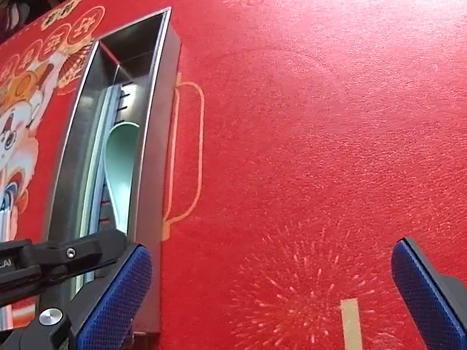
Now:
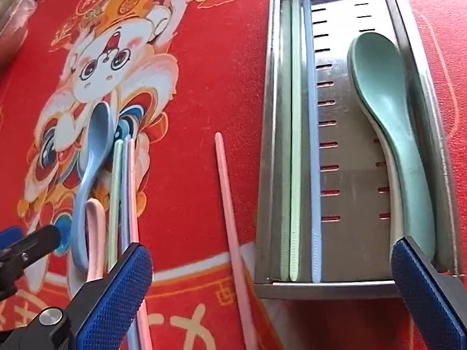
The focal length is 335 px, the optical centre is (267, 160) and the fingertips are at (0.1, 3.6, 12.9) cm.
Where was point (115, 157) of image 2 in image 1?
out of view
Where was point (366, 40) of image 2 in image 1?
[119, 131]
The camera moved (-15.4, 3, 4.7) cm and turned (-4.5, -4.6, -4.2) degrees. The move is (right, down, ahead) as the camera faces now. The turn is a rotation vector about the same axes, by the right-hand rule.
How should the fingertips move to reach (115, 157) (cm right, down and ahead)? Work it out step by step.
Match in image 1: out of view, so can't triangulate
Depth ≈ 25.9 cm
Right of the camera ≈ -12.6 cm
Down from the camera ≈ -0.2 cm
Offset = (right, down, depth) − fingertips = (-12.6, -0.2, 25.9) − (0.1, 3.6, 12.9) = (-12.7, -3.8, 13.0) cm
Would the fingertips close on that exact spot? no
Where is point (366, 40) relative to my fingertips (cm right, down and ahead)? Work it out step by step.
Match in image 1: (119, 131)
Lens distortion: too large to triangulate
Depth ≈ 20.0 cm
Right of the camera ≈ 6.4 cm
Down from the camera ≈ -7.8 cm
Offset = (right, down, depth) − fingertips = (6.4, -7.8, 20.0) − (0.1, 3.6, 12.9) = (6.3, -11.4, 7.1) cm
Would the fingertips close on that exact spot? no
